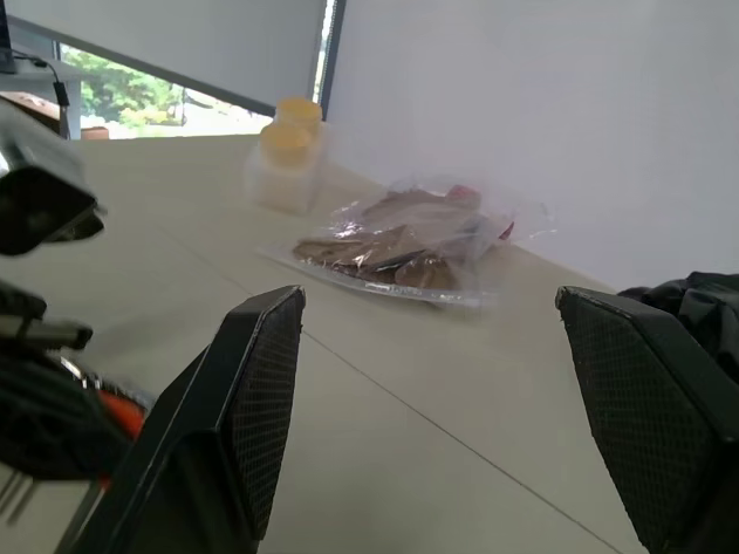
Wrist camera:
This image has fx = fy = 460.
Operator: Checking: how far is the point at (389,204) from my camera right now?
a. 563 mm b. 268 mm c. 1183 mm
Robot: a
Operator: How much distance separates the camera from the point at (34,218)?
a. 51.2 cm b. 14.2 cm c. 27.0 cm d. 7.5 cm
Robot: b
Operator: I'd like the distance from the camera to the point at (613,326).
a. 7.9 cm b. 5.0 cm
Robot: a
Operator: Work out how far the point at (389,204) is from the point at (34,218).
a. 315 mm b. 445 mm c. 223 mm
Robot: b
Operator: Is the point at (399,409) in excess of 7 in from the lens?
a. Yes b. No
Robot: a
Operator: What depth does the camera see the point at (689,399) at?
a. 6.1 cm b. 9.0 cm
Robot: a
